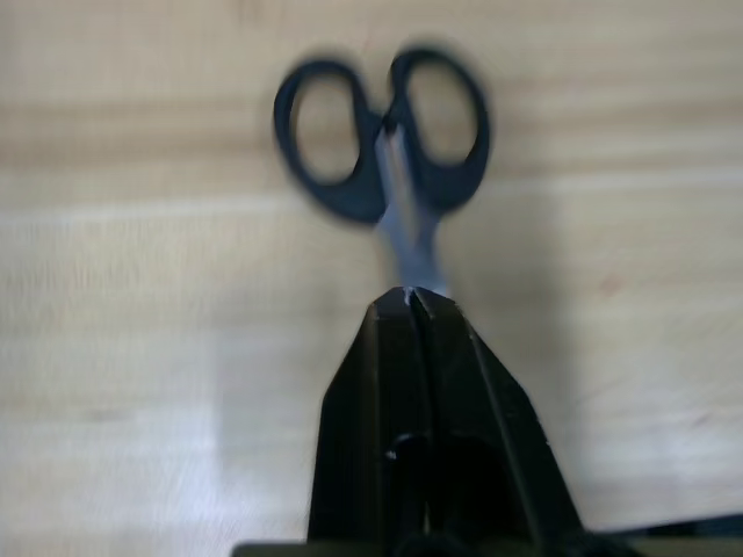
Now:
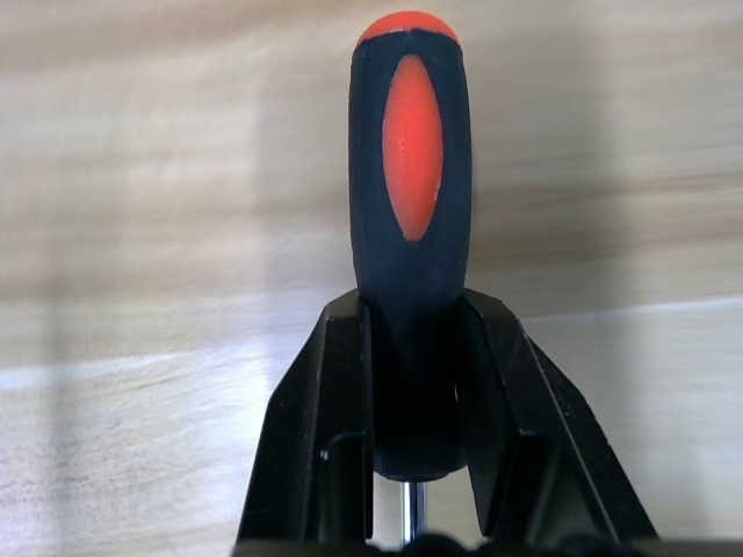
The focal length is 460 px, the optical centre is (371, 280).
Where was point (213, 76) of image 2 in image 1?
out of view
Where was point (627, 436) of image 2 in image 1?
[111, 323]
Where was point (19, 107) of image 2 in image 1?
out of view
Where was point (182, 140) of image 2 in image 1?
out of view
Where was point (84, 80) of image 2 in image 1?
out of view
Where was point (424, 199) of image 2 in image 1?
out of view
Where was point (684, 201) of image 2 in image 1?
[195, 128]
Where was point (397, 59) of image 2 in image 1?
out of view
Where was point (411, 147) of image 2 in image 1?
out of view
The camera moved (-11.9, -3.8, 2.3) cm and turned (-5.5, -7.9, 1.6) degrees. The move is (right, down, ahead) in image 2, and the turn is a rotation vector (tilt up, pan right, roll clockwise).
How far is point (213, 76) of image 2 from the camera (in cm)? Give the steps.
Same point in image 1: out of view, so can't triangulate
Depth by eye ≈ 12.8 cm
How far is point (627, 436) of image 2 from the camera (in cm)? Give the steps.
Same point in image 1: (111, 323)
Lens distortion: small
With the camera's turn undone = (111, 323) rotated by (5.5, 7.9, -1.6) degrees = (191, 283)
Disparity in x = 191 - 627 = -436 px
Pixels from centre = 191 - 371 = -180 px
Depth = (focal length × move right - pixels from centre × move ahead) / disparity = (460 × (-11.9) - (-180) × 2.3) / (-436) = (-5474 - (-414)) / (-436) = -5060 / (-436) = 11.6 cm
